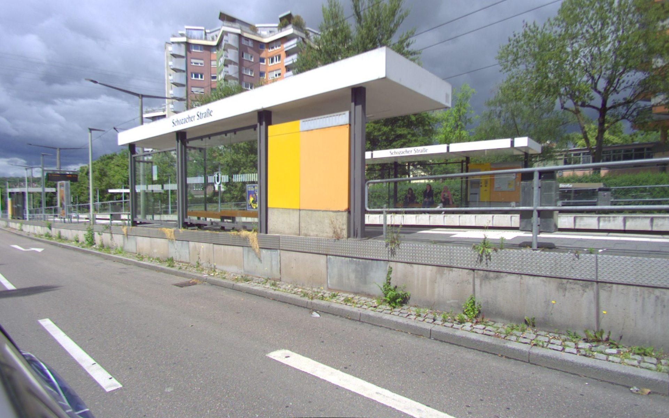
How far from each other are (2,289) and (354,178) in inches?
284

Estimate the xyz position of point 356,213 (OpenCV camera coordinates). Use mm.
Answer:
(432, 84, 5405)

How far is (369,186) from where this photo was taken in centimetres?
523

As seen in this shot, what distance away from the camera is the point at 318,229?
19.5 feet

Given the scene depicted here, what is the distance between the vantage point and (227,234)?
770 cm

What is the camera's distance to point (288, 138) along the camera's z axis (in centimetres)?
637

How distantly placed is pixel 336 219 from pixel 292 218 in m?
1.05

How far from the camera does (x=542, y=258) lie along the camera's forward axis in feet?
12.1

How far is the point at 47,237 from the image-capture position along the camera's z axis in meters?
20.0

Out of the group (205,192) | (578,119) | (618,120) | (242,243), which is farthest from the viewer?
(578,119)

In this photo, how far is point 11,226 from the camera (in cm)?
3397

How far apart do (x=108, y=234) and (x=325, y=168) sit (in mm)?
11282

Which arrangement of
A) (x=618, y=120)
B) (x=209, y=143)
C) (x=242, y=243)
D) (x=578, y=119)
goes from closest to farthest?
(x=242, y=243) → (x=209, y=143) → (x=618, y=120) → (x=578, y=119)

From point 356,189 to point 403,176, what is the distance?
2.63ft

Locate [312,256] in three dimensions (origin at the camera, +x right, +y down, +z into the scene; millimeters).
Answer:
(-285, 810, 5928)

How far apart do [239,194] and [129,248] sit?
2604 cm

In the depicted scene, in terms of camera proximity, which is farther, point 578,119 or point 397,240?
point 578,119

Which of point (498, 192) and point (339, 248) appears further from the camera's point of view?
point (498, 192)

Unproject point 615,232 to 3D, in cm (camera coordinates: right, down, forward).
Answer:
(403, 33, 489)

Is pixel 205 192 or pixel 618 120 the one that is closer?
pixel 205 192

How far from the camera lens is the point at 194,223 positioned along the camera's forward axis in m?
9.12

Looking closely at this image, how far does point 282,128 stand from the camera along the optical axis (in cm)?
648

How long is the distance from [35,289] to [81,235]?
33.8 feet
